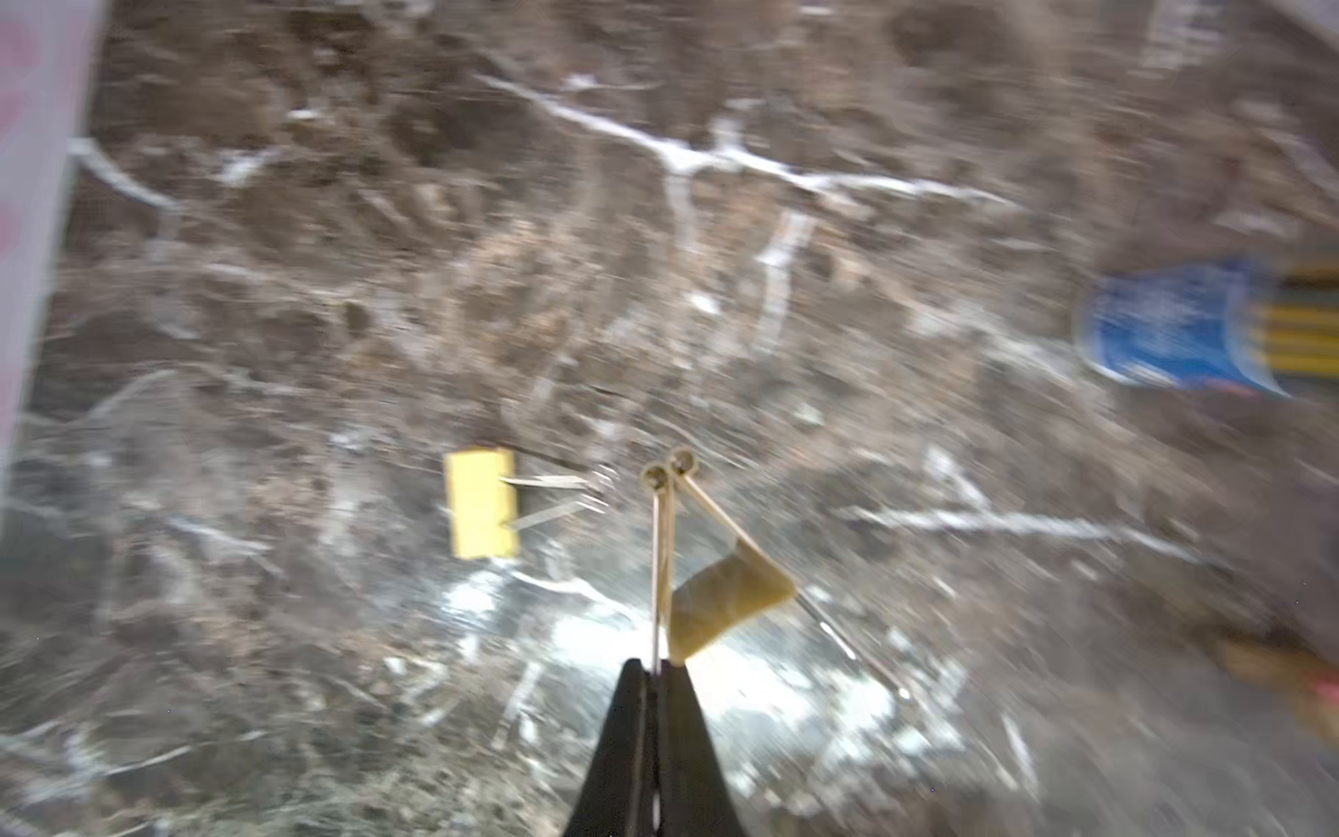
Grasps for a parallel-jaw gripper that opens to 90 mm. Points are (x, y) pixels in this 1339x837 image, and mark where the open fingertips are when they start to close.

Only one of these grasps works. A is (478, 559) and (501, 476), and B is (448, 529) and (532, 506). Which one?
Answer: B

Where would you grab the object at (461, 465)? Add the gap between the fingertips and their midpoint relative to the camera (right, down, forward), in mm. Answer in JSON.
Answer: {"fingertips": [[440, 499], [536, 494]], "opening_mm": 48, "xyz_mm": [-86, 39, 244]}

